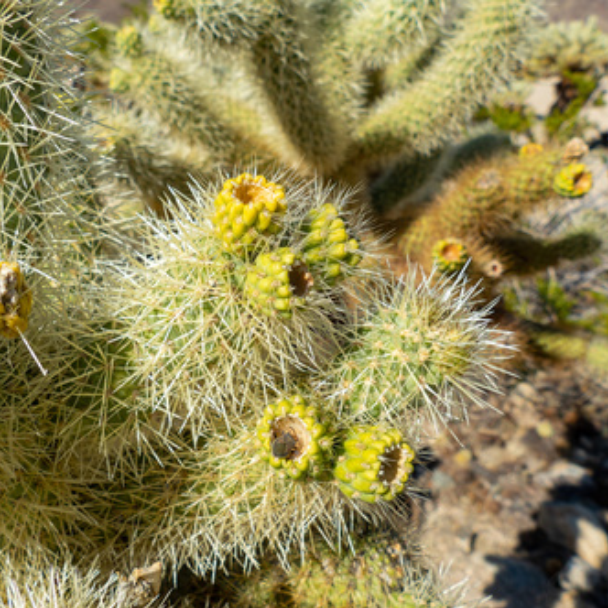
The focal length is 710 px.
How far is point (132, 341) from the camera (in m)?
0.263
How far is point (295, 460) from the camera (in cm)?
23.4
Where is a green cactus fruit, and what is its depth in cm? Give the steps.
Location: (374, 464)
Edges: (348, 497), (400, 433)
Size in the image = sqrt((400 - 348)^2 + (497 - 433)^2) = 82 px
True size: about 2.7 cm
Distance = focal length * true size / size in the image = 710 * 2.7 / 82 = 23.4 cm
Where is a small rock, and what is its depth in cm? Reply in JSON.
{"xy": [577, 532], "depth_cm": 50.1}
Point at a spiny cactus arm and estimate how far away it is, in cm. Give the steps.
Location: (420, 356)
Edges: (341, 407), (488, 312)
Size in the image = sqrt((488 - 341)^2 + (407 - 312)^2) = 175 px
True size: about 6.4 cm
Distance = focal length * true size / size in the image = 710 * 6.4 / 175 = 26.0 cm
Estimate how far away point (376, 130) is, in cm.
52.6
